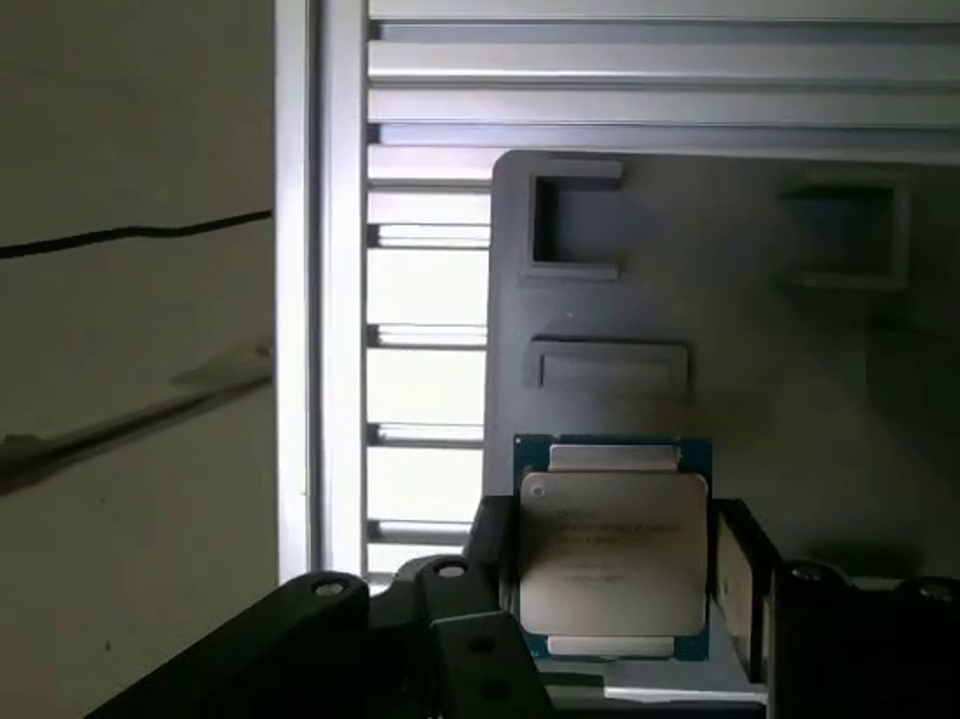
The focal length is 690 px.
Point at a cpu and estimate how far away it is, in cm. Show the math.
Location: (611, 541)
Endpoints: (610, 658), (613, 438)
Apparent span = √((613 − 610)² + (658 − 438)²) = 220 px
Real span ≈ 4.9 cm
Distance = focal length × real span ÷ apparent span = 690 × 4.9 ÷ 220 = 15.4 cm
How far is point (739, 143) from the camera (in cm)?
26.4
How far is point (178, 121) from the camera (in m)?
1.089
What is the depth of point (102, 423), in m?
1.136
